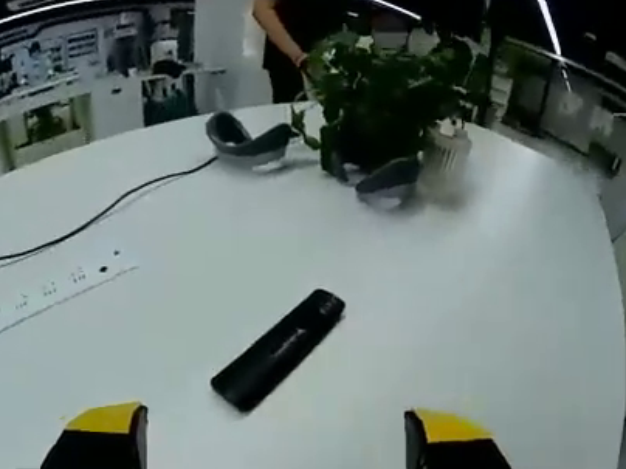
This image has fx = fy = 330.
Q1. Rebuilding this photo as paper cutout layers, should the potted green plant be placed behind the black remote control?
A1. yes

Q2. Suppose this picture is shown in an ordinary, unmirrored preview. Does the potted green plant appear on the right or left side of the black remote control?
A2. right

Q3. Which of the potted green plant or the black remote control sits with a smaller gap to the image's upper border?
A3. the potted green plant

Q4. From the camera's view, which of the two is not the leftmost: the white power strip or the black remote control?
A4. the black remote control

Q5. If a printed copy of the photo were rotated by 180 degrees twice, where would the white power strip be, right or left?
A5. left

